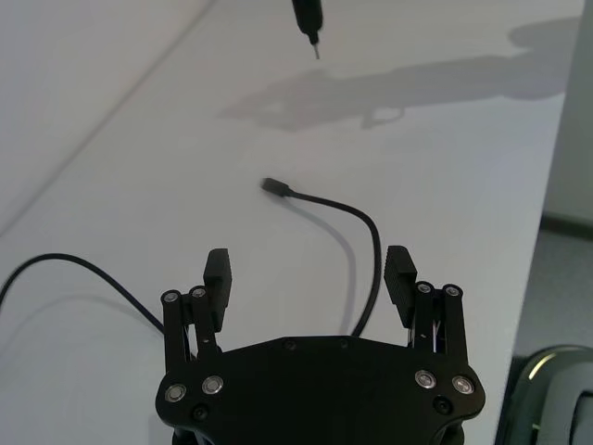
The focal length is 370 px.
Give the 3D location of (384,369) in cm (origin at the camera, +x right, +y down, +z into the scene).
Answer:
(2.7, 4.3, 10.8)

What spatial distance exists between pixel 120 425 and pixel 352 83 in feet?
1.43

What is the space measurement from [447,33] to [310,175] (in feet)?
0.95

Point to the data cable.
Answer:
[376,247]

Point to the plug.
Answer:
(272, 185)

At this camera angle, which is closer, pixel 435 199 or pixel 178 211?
pixel 435 199

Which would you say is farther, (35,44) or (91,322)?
(35,44)

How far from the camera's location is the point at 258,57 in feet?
1.89

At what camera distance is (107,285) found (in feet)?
1.21

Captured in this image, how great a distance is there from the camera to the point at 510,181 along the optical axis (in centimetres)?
32.5

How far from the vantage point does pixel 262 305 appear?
311 millimetres

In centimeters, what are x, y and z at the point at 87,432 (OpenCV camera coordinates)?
(-16.5, 16.5, 28.6)

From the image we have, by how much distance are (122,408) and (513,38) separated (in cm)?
57.5

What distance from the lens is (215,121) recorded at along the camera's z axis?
496mm

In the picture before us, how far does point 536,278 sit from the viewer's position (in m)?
0.88

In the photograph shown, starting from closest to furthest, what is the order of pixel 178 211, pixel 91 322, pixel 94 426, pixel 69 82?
pixel 94 426
pixel 91 322
pixel 178 211
pixel 69 82

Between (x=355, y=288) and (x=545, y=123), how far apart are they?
0.26m

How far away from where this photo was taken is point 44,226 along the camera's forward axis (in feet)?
1.45

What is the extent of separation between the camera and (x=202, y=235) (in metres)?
0.38
